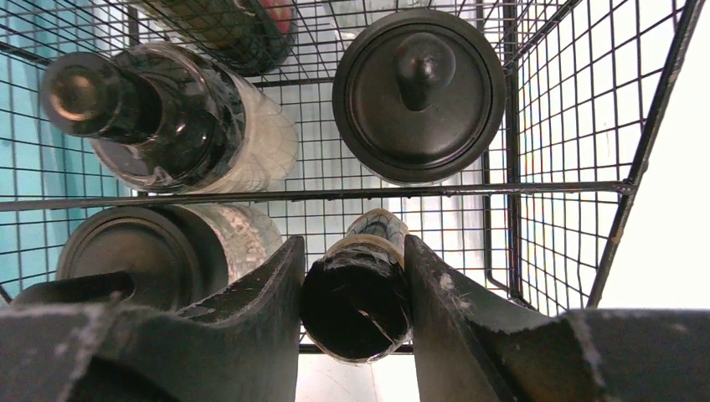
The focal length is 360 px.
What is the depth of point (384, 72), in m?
0.13
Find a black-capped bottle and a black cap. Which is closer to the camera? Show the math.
Black-capped bottle: pixel (191, 134), depth ~ 13.4 cm
Black cap: pixel (420, 83), depth ~ 9.3 cm
Compare the depths: 9.3 < 13.4
Answer: black cap
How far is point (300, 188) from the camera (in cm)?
28.1
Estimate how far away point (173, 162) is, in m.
0.14
